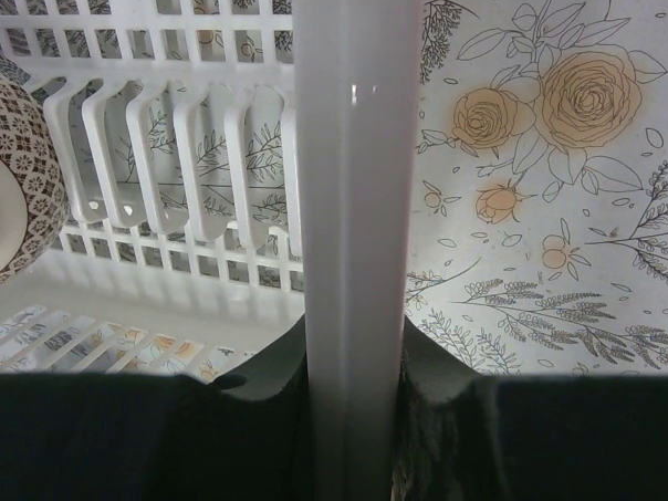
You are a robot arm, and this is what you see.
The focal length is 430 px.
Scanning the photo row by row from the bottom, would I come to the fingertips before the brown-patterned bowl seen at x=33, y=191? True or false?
True.

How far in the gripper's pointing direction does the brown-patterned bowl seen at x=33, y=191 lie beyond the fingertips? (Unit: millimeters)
63 mm.

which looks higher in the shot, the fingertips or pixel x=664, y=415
The fingertips.

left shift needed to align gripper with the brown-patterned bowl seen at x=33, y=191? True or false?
True.

